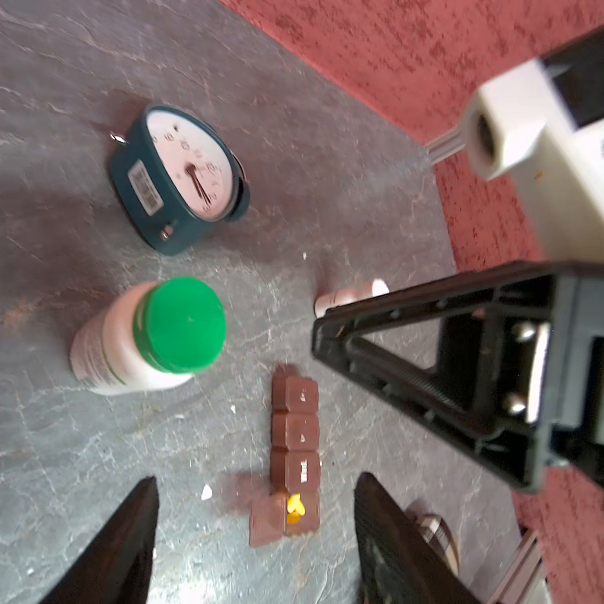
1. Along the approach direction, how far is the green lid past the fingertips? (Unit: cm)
6.6 centimetres
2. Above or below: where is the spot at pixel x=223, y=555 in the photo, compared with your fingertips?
Below
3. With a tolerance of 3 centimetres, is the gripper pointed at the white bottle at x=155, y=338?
No
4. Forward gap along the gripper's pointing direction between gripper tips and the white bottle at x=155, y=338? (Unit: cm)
5.6 centimetres
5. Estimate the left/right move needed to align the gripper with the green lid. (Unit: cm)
3.2 centimetres to the left
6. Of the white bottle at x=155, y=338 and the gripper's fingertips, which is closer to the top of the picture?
The white bottle at x=155, y=338
